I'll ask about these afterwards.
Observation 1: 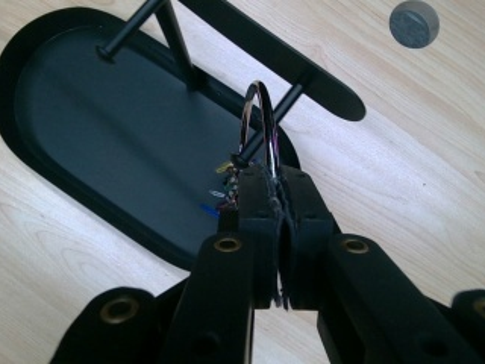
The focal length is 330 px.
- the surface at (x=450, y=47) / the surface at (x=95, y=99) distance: 14 inches
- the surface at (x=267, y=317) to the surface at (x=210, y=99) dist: 8 inches
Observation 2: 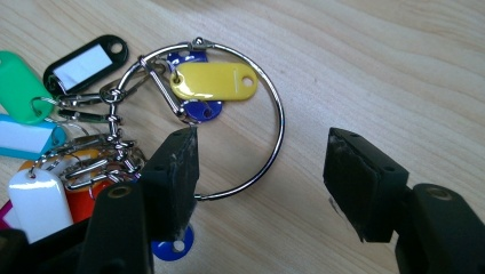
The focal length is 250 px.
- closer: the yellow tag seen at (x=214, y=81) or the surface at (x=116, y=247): The surface at (x=116, y=247)
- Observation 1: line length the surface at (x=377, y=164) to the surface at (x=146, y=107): 9 inches
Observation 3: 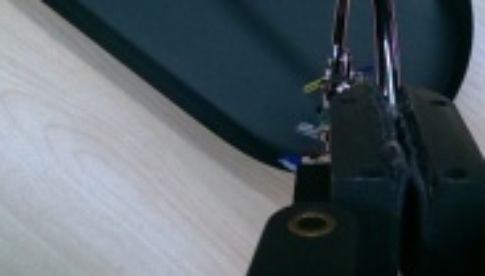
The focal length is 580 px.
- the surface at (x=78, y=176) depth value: 13 inches
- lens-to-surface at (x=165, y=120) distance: 13 inches
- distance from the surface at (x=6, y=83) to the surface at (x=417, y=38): 9 inches
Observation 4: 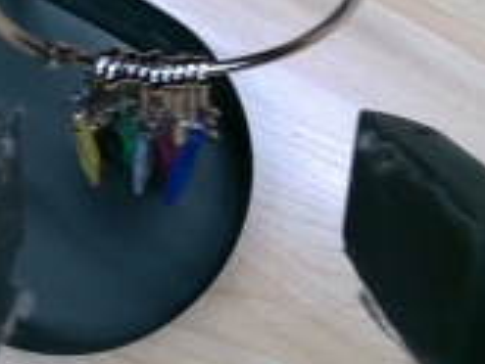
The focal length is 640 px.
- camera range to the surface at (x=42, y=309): 11 inches
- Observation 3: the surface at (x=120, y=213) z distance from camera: 13 inches
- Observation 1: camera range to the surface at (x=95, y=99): 12 inches
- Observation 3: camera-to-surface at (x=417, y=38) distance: 12 inches
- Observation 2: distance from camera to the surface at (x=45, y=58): 5 inches
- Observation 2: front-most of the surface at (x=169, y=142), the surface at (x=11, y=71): The surface at (x=169, y=142)
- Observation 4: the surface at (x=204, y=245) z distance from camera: 11 inches
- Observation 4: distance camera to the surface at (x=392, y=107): 12 inches
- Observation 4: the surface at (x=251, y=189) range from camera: 11 inches
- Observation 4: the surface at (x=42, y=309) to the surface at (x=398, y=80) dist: 8 inches
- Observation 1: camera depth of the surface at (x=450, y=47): 13 inches
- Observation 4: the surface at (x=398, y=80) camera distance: 13 inches
